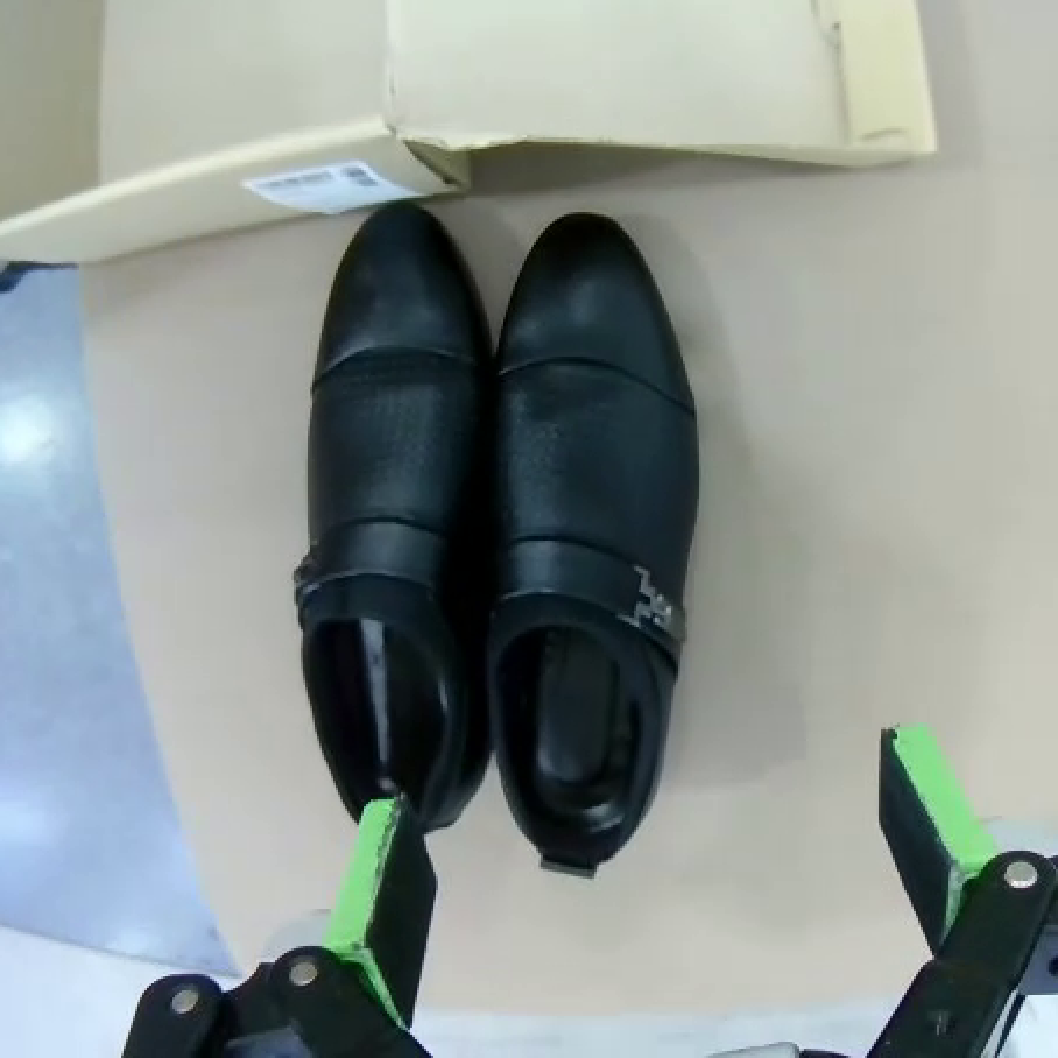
Let's figure out how wide the shoe near (595, 441) is. Answer in a sentence.
The true width of the shoe near (595, 441) is 8.1 cm.
What length does the shoe near (595, 441) have? Answer in a sentence.
Lengthwise, the shoe near (595, 441) comes in at around 27.7 cm.
